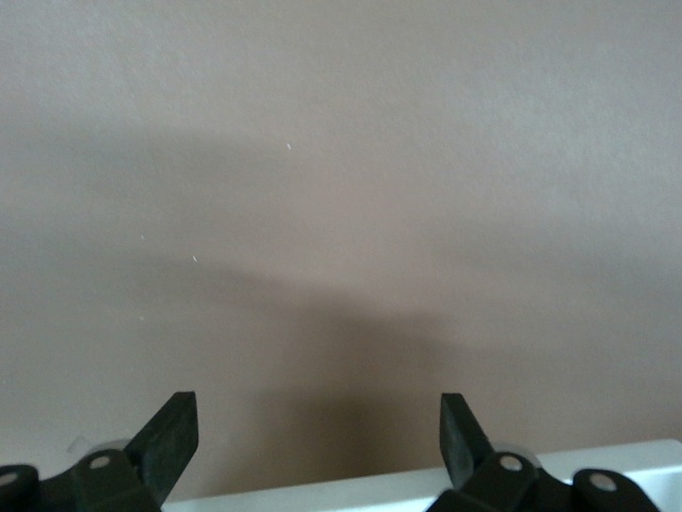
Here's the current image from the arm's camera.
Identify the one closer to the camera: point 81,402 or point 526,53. point 526,53
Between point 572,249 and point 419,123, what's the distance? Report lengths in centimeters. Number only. 12.8
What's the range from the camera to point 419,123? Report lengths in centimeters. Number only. 24.5
